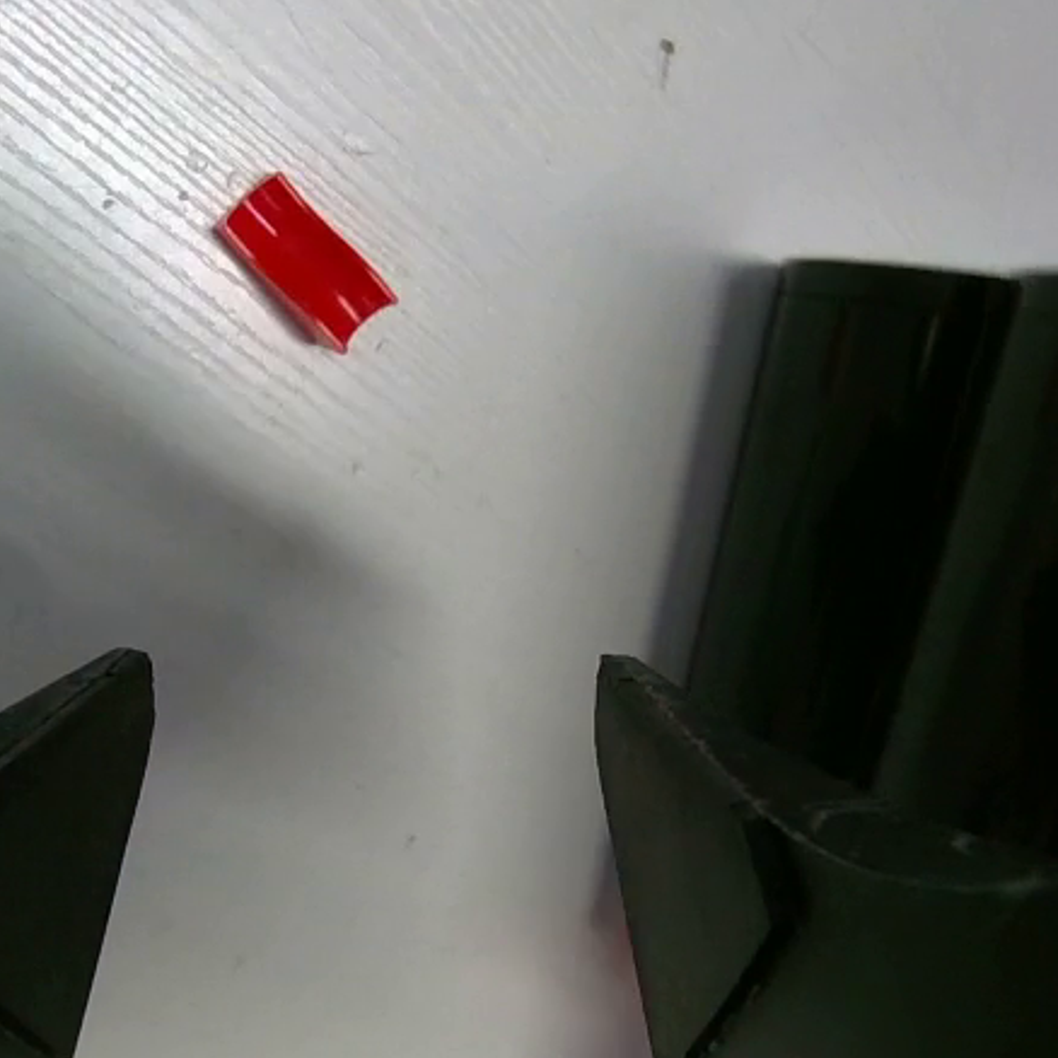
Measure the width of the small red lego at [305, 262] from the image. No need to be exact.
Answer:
approximately 2 cm
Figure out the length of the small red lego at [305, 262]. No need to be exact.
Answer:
approximately 3 cm
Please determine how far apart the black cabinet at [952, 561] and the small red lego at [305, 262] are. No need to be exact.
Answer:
approximately 14 cm
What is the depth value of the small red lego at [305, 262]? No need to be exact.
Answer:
approximately 19 cm
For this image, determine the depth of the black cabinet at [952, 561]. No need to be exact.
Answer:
approximately 18 cm
